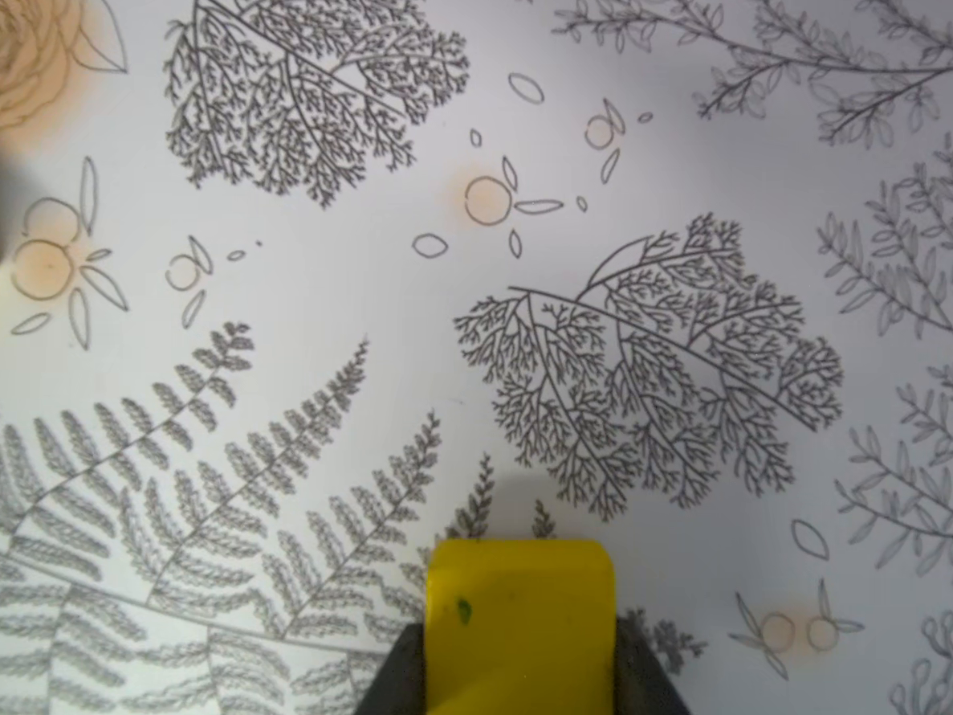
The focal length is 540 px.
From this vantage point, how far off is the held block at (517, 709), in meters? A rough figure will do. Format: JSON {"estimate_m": 0.08}
